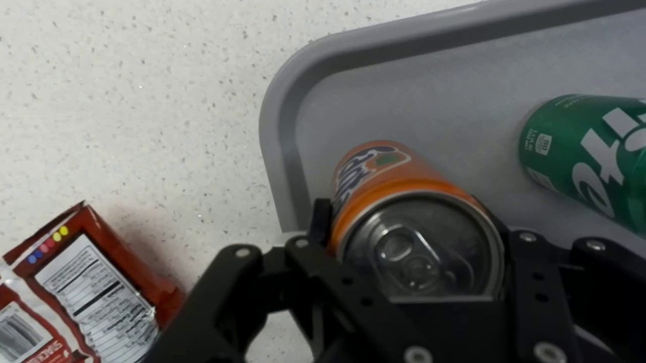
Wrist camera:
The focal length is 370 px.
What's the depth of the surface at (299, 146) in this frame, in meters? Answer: It's 0.239 m away.
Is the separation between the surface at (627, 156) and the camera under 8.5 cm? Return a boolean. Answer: false
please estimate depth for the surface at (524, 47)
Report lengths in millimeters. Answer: Depth: 221 mm.
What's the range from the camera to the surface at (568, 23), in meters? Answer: Maybe 0.216 m.
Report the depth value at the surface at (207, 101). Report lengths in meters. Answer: About 0.237 m.
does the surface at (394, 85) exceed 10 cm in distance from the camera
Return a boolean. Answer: true
